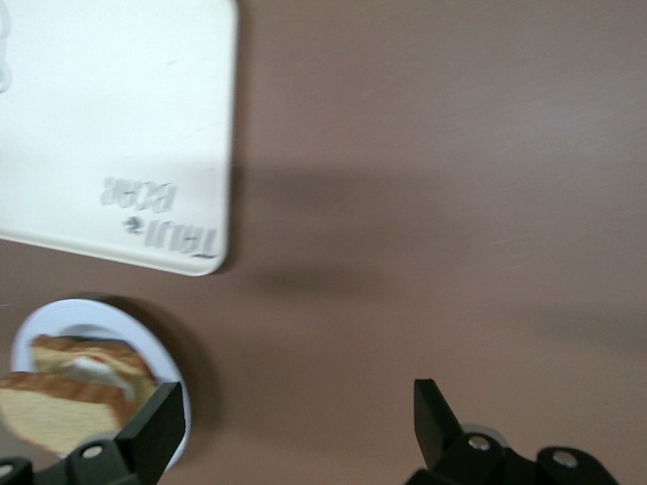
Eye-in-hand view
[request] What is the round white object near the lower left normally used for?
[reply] It is normally used for holding or serving food.
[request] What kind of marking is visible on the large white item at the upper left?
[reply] It bears raised or printed lettering that appears upside down in the photo.
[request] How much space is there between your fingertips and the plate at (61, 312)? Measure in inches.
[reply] ~14.4 inches
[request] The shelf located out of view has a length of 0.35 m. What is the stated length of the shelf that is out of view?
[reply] The stated length of the shelf is 0.35 m.
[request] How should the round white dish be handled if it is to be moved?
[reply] Keep it level and move it gently.
